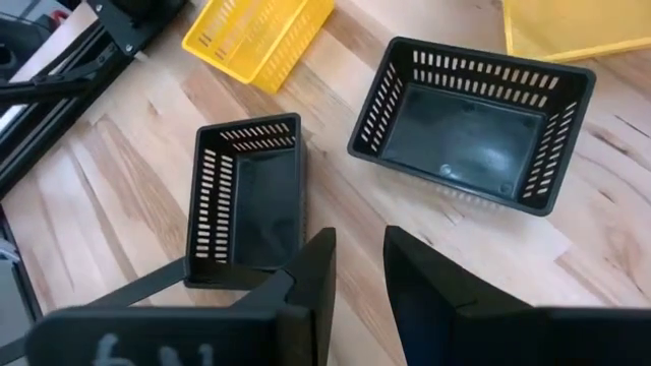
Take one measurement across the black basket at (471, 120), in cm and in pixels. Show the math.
Actual span: about 15.5 cm
Opposite edges: (374, 81), (572, 146)
Span in pixels = sqrt((572 - 374)^2 + (146 - 81)^2) = 208 px
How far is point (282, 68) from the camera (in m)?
0.350
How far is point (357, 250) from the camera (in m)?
0.310
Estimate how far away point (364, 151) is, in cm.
29.8
